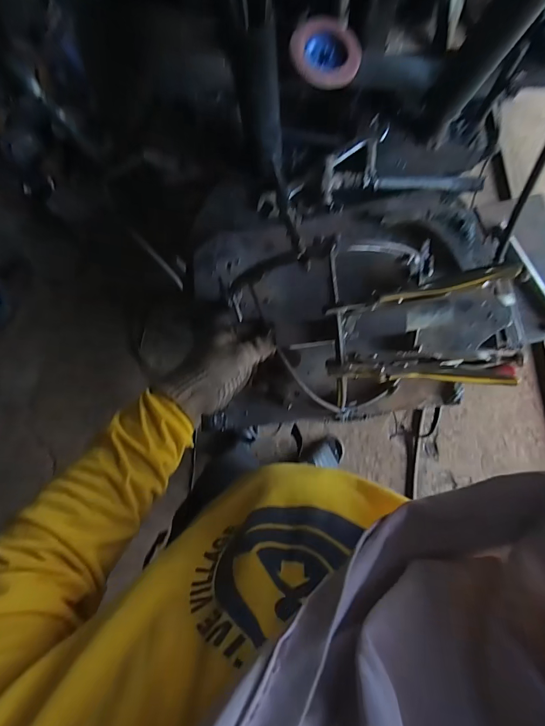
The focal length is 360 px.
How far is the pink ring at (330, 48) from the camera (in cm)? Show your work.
Endpoints: (326, 16), (326, 90)
True size ≈ 9.6 cm
Size in pixels = 90 − 16 = 74 px
Distance = focal length × true size ÷ size in pixels = 360 × 9.6 ÷ 74 = 46.7 cm
